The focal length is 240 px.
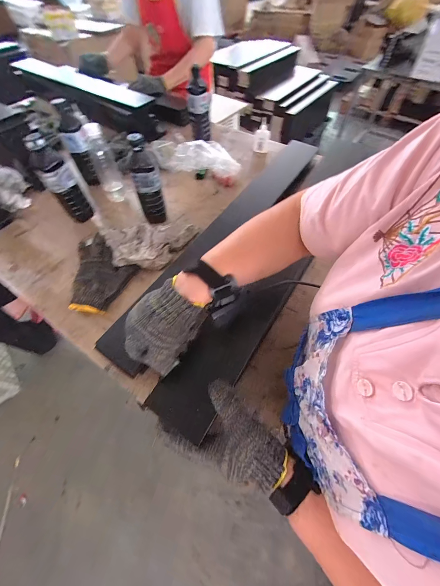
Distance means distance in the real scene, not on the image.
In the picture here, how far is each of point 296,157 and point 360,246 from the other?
2.212ft

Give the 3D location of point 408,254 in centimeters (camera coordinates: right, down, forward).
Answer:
(13.8, -2.9, 17.4)

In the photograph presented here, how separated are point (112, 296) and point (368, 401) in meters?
0.468

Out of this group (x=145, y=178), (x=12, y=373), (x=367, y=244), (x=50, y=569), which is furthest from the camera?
(x=12, y=373)

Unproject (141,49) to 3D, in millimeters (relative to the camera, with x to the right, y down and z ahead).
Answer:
(-435, -1361, 1273)

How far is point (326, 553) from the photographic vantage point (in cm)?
25.2

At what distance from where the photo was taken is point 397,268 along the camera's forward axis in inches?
7.09

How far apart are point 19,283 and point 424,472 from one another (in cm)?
70.7

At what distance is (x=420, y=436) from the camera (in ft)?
0.500

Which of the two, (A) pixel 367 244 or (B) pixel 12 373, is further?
(B) pixel 12 373

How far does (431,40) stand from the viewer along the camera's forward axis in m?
1.335

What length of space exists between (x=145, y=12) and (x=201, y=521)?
2010mm

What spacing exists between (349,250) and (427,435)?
160mm

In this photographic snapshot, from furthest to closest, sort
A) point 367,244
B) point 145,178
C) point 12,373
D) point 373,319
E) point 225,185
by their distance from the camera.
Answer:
point 12,373, point 225,185, point 145,178, point 367,244, point 373,319

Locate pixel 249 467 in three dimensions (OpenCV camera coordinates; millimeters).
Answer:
(34, 201, 285)

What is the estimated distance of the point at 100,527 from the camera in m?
0.968

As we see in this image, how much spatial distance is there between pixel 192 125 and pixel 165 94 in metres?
0.307

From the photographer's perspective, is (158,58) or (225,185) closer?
(225,185)

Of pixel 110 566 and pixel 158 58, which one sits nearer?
pixel 110 566

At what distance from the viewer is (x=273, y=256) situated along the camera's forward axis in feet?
1.089

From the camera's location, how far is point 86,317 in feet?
1.626

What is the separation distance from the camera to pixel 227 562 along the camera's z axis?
0.835m

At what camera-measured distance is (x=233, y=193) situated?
689 millimetres
